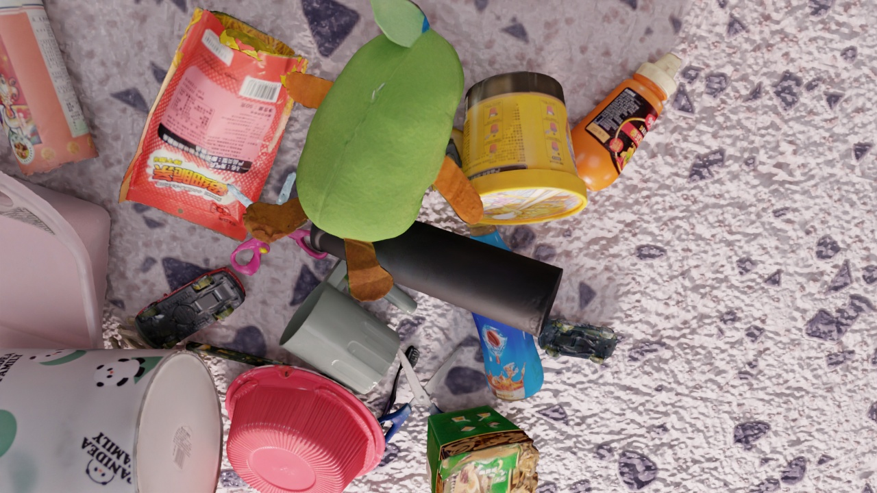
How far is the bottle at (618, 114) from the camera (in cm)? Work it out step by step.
Edge pixels: (673, 53), (583, 182)
True span ≈ 15.3 cm
Span in the image = sqrt((673 - 583)^2 + (182 - 53)^2) = 157 px
Focal length ≈ 630 px
Distance = focal length * true span / span in the image = 630 * 15.3 / 157 = 61.4 cm
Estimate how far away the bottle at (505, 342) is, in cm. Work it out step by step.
Edge pixels: (478, 226), (521, 399)
True span ≈ 19.1 cm
Span in the image = sqrt((521 - 478)^2 + (399 - 226)^2) = 178 px
Distance = focal length * true span / span in the image = 630 * 19.1 / 178 = 67.6 cm
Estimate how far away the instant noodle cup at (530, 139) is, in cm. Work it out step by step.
Edge pixels: (524, 71), (523, 224)
True span ≈ 14.2 cm
Span in the image = sqrt((524 - 523)^2 + (224 - 71)^2) = 153 px
Distance = focal length * true span / span in the image = 630 * 14.2 / 153 = 58.5 cm
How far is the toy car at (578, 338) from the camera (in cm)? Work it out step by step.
Edge pixels: (539, 335), (615, 348)
True span ≈ 8.7 cm
Span in the image = sqrt((615 - 539)^2 + (348 - 335)^2) = 77 px
Distance = focal length * true span / span in the image = 630 * 8.7 / 77 = 71.2 cm
